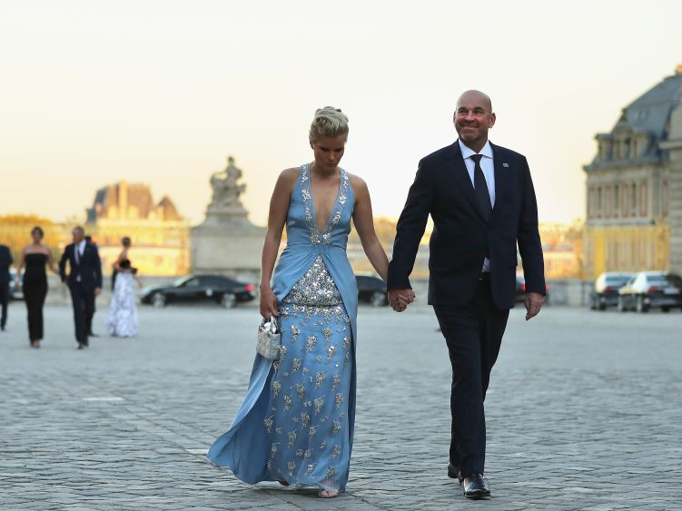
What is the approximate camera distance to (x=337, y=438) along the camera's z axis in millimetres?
7897

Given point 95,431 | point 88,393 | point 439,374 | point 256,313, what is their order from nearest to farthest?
1. point 95,431
2. point 88,393
3. point 439,374
4. point 256,313

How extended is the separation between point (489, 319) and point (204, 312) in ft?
126

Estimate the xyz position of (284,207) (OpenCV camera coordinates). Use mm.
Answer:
(-269, -230, 8181)

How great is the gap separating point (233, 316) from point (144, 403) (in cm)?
2927

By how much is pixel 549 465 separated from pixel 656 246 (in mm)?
47267

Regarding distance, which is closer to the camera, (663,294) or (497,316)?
(497,316)

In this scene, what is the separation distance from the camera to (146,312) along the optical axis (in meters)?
45.5

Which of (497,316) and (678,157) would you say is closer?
(497,316)

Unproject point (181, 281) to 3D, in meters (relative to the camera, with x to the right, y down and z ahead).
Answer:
(-4.88, 0.80, 52.30)

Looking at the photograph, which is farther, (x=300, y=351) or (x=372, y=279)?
(x=372, y=279)

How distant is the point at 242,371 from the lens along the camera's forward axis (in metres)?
17.1

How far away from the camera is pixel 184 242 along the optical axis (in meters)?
56.9

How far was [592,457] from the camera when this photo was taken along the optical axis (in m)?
9.31

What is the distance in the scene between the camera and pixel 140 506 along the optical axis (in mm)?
7429

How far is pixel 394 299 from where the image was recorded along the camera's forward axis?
7882 millimetres

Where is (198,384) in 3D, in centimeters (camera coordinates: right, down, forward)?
(-126, 114, 1512)

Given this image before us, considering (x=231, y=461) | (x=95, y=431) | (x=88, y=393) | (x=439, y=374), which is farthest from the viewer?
(x=439, y=374)

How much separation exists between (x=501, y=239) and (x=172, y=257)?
185 ft

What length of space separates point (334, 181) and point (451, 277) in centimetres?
76

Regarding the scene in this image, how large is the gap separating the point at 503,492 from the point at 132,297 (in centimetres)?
1963

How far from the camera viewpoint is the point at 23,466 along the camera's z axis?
8.80 meters

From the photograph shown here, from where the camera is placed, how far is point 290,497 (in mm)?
7764
